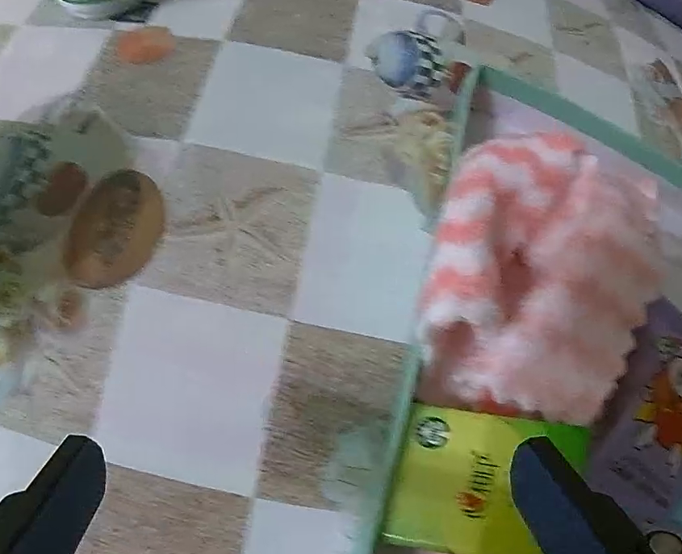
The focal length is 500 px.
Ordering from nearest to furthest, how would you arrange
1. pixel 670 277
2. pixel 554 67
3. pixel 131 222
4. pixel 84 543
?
1. pixel 84 543
2. pixel 131 222
3. pixel 670 277
4. pixel 554 67

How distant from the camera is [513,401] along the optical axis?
158 millimetres

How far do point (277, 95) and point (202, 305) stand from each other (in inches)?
4.08

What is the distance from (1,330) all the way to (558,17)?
361 mm

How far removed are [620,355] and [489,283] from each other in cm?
6.3

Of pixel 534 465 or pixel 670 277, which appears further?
pixel 670 277

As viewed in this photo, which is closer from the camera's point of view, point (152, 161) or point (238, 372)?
point (238, 372)

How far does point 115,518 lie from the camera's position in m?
0.144

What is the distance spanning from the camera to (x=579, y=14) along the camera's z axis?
287mm

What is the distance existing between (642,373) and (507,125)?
134 mm

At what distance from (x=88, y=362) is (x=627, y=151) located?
26.5cm

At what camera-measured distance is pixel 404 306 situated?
191 mm

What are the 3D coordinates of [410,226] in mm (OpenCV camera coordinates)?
(29, -21, 203)

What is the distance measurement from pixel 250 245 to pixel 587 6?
30.9 cm

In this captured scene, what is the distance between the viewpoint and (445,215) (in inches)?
6.06

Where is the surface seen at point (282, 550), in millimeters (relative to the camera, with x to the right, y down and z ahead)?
(-19, 94, 152)

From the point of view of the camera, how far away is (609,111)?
255 millimetres

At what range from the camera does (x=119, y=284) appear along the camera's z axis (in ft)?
0.568

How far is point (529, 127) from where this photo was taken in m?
0.227

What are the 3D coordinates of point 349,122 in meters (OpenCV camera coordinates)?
(0.004, -0.070, 0.216)

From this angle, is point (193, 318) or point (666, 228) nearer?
point (193, 318)

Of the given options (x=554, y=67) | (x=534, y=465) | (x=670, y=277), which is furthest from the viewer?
(x=554, y=67)

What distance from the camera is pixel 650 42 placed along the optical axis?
0.984 feet
